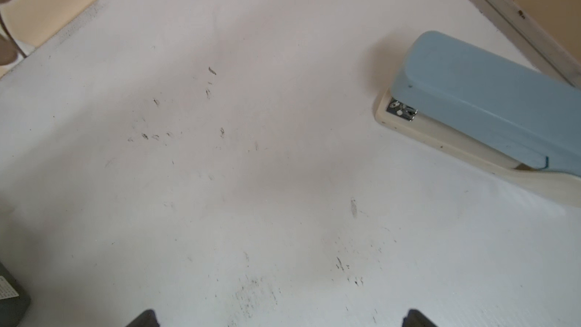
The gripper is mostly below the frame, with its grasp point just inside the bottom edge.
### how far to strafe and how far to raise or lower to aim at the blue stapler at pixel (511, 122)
12.7 cm right / 5.6 cm up

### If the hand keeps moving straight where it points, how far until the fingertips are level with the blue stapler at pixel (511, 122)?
7.4 cm

